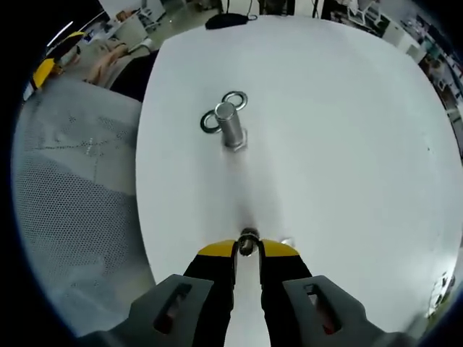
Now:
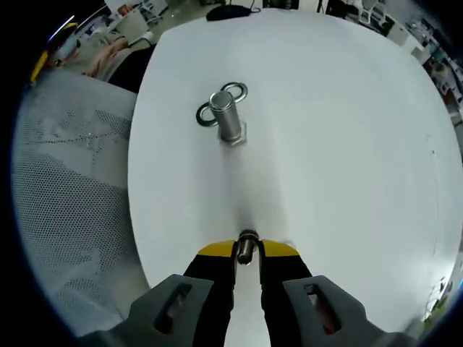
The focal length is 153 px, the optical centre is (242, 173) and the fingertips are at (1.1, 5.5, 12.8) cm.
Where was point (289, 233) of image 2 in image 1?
[289, 233]
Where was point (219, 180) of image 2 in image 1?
[223, 182]
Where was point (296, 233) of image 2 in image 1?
[295, 233]
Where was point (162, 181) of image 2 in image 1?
[169, 185]
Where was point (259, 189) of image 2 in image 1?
[259, 189]
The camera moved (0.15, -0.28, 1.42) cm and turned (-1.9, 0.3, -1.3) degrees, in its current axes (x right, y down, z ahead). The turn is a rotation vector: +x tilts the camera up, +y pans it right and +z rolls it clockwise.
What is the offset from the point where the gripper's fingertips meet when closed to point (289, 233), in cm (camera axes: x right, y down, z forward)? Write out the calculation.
Same point in image 1: (289, 233)
Lens distortion: small
Corrected for the turn = (289, 233) rotated by (1.9, -0.3, 1.3) degrees = (286, 228)
Disparity in y = 228 - 233 = -5 px, too small to triangulate
Depth: about 13.7 cm
Right of the camera: about 4.7 cm
Down from the camera: about 5.9 cm
Offset = (right, down, depth) - fingertips = (4.7, 5.9, 13.7) - (1.1, 5.5, 12.8) = (3.6, 0.4, 0.9) cm
Is that point where the fingertips would close? maybe
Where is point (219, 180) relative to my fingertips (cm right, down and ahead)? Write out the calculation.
Same point in image 1: (223, 182)
Lens distortion: small
Corrected for the turn = (223, 182) rotated by (1.9, -0.3, 1.3) degrees = (222, 176)
Disparity in y = 176 - 180 = -4 px, too small to triangulate
Depth: about 15.3 cm
Right of the camera = (x - centre x) * depth / focal length = (219 - 242) * 15.3 / 153 = -2.3 cm
Down from the camera = (y - centre y) * depth / focal length = (180 - 173) * 15.3 / 153 = 0.7 cm
Offset = (right, down, depth) - fingertips = (-2.3, 0.7, 15.3) - (1.1, 5.5, 12.8) = (-3.4, -4.8, 2.5) cm
Is that point where the fingertips would close? no
